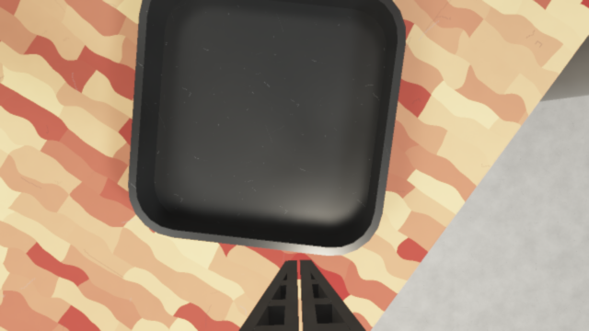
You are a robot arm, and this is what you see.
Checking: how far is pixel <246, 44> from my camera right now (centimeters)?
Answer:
23.8
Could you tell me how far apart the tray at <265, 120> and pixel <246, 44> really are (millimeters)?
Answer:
53
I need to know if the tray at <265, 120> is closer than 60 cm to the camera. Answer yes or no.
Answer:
yes
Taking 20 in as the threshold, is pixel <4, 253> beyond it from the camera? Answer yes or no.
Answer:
no
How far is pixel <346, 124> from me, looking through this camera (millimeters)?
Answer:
241
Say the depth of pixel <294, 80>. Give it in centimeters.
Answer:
23.9
